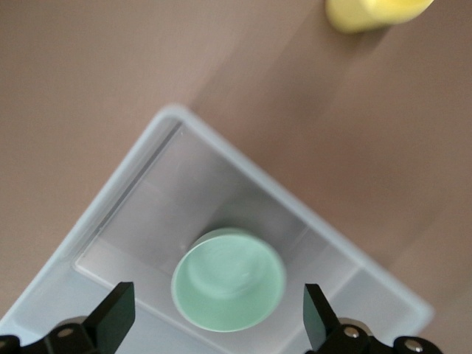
<question>Would the cup have to move leftward in the picture to reach its centre?
1) no
2) yes</question>
<answer>2) yes</answer>
<question>To tap the cup on the edge farthest from the gripper, which edge should the gripper aim for, right or left as seen by the camera?
1) right
2) left</question>
<answer>1) right</answer>
<question>Suppose a camera move to centre the bin at (133, 178) is too large. Which side of centre will the bin at (133, 178) end up on, left or right?
1) left
2) right</question>
<answer>2) right</answer>
